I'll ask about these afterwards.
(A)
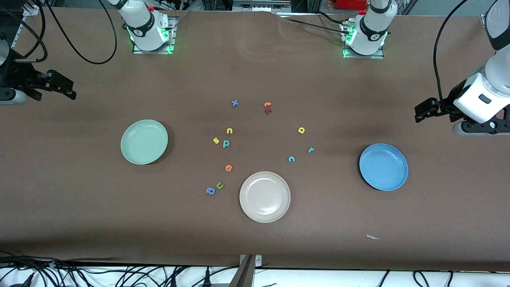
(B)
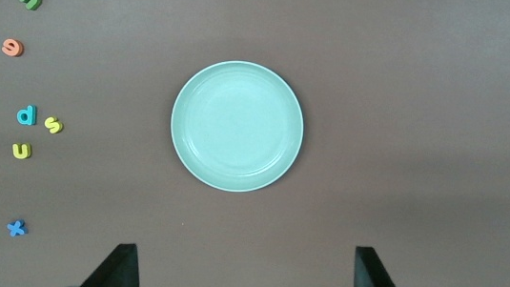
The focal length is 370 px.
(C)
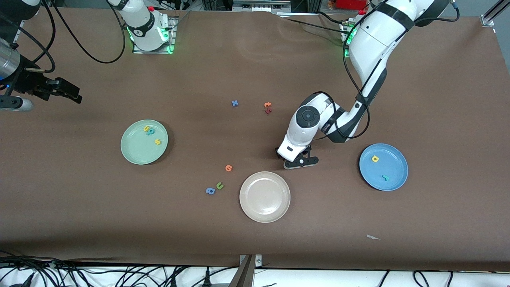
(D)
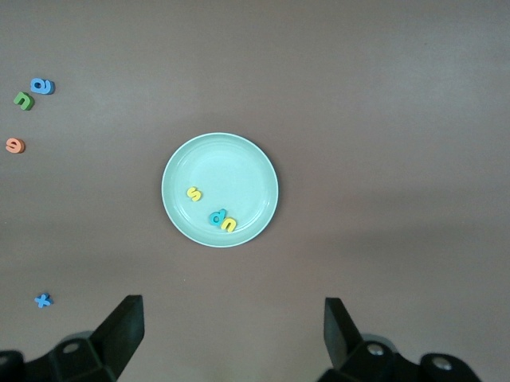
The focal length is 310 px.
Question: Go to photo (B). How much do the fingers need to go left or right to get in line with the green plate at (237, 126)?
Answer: 1.7 inches left to line up with the green plate at (237, 126).

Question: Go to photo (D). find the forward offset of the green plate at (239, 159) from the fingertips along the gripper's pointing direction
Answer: Still 15.0 inches.

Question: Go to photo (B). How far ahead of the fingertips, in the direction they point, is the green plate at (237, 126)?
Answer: Roughly 16.2 inches ahead of the tips.

